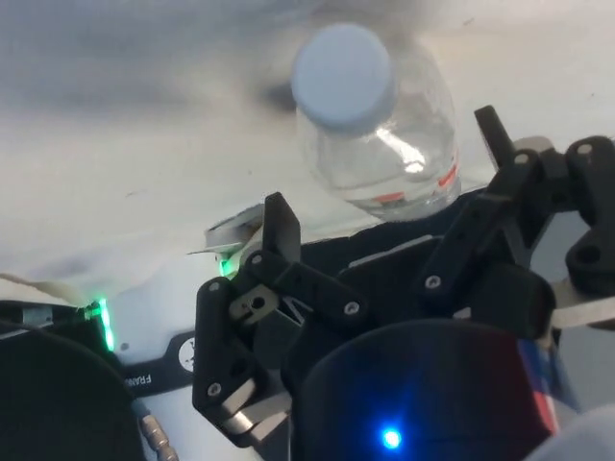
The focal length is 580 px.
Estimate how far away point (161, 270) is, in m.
0.634
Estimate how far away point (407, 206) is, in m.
0.288
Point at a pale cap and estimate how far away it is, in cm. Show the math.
Location: (344, 76)
Edges: (311, 40), (380, 121)
Size in pixels = sqrt((380 - 311)^2 + (121 - 40)^2) = 106 px
Physical size ≈ 3.3 cm
Distance from the camera = focal length * physical size / size in pixels = 580 * 3.3 / 106 = 18.1 cm
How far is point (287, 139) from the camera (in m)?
0.353
